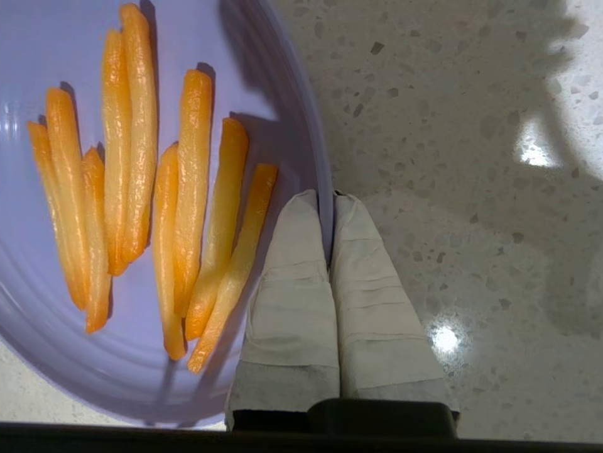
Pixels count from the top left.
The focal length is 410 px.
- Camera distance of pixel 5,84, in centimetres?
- 18.3 cm.
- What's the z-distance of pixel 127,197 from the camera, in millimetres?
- 174 mm.
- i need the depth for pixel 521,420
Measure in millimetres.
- 164 mm.
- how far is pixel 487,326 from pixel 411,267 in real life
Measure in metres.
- 0.037 m.
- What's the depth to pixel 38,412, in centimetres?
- 27.4 cm.
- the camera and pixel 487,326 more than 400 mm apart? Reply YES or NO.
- NO.
